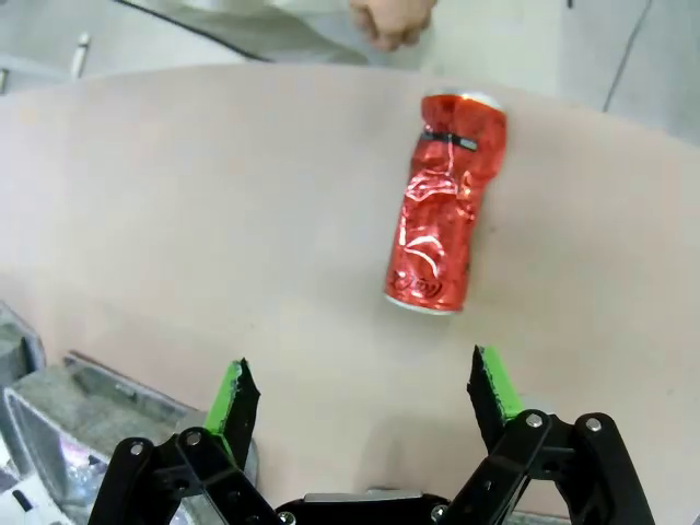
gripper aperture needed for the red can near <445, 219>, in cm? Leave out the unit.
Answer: 4.4
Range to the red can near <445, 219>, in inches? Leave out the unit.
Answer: 8.2
